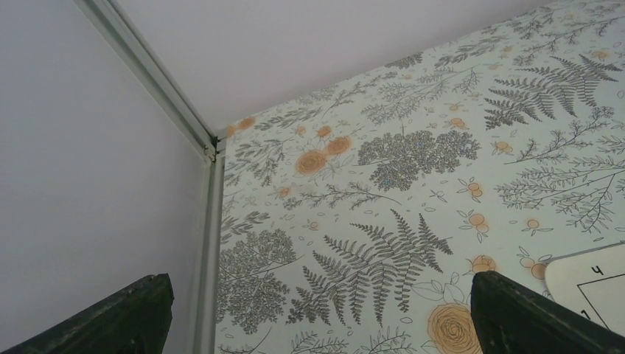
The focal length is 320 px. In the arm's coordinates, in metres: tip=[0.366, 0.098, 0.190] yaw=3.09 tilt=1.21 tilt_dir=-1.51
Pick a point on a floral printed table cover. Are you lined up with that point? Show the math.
Floral printed table cover: pixel (430, 175)
Where the gripper would land if lowered straight down: below the picture
Gap right in the picture ≈ 0.066 m
Gap up in the picture ≈ 0.188 m
Picture right, in the arm's axes = (cos(yaw), sin(yaw)) = (cos(3.09), sin(3.09)) = (-0.999, 0.052)
Picture up, in the arm's axes = (-sin(yaw), cos(yaw)) = (-0.052, -0.999)
Move = gap right * picture right + gap up * picture up = 0.066 * (-0.999, 0.052) + 0.188 * (-0.052, -0.999) = (-0.076, -0.184) m
New position = tip + move = (0.366, 0.098) + (-0.076, -0.184) = (0.290, -0.086) m
Distance to move = sqrt((-0.076)^2 + (-0.184)^2) = 0.199 m
Lined up (within 0.02 m)? 0.199 >= 0.02, so no
